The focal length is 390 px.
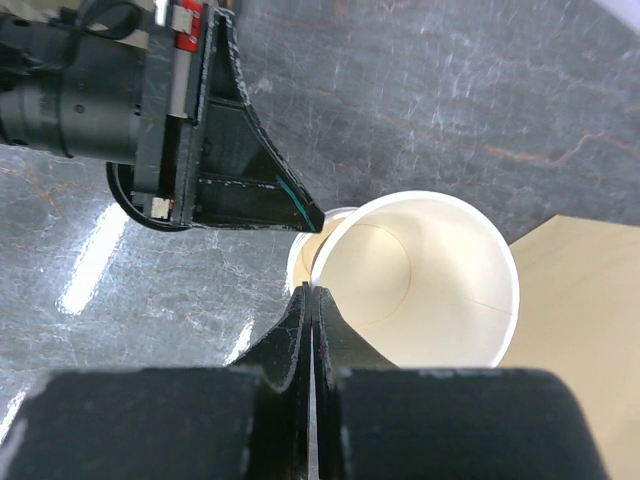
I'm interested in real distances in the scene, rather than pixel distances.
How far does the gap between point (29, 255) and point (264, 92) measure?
0.844 feet

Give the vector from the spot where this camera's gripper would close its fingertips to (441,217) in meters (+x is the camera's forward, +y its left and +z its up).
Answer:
(0.025, -0.057, 0.031)

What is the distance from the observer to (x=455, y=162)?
0.374 meters

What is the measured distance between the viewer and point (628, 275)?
10.39 inches

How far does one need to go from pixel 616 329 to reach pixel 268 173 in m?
0.225

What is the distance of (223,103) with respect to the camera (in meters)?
0.189

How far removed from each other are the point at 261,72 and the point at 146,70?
199 mm

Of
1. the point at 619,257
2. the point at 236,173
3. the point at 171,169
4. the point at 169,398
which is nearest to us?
the point at 169,398

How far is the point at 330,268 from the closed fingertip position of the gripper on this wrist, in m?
0.074

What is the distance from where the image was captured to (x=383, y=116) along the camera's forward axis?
36.0 cm

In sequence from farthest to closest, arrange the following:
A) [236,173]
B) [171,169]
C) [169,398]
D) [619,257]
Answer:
[619,257], [236,173], [171,169], [169,398]

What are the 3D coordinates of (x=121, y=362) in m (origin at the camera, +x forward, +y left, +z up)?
(0.374, 0.190, -0.117)

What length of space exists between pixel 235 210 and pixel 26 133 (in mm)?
98

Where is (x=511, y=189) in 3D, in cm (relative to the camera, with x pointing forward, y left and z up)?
(38.5, -19.1, 5.1)

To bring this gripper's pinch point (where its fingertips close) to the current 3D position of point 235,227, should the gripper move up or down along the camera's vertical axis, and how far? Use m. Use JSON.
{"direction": "up", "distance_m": 0.028}

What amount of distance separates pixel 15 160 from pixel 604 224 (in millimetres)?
511

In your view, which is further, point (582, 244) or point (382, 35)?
point (382, 35)

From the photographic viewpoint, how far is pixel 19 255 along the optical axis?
1.142 feet

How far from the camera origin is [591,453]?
3.0 centimetres

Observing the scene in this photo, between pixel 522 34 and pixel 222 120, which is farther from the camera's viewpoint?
pixel 522 34

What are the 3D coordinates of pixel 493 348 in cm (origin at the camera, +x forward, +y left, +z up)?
(16.4, -7.4, -4.5)

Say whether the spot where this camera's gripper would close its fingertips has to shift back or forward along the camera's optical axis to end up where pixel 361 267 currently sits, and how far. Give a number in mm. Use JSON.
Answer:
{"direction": "forward", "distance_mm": 78}

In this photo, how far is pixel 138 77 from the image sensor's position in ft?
0.563

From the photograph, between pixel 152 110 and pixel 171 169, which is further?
pixel 171 169

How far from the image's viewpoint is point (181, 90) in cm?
17.1

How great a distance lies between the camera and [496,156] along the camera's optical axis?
37.7 cm

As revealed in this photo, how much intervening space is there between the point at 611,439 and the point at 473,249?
11.1cm
